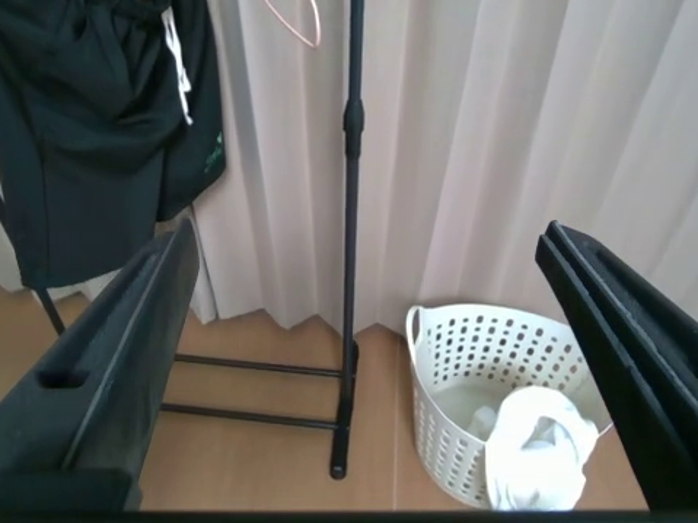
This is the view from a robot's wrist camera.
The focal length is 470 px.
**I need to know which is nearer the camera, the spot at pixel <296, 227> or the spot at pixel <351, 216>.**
The spot at pixel <351, 216>.

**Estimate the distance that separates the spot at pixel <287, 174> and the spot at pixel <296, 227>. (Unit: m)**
~0.166 metres.

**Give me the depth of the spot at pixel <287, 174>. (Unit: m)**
~1.139 metres.

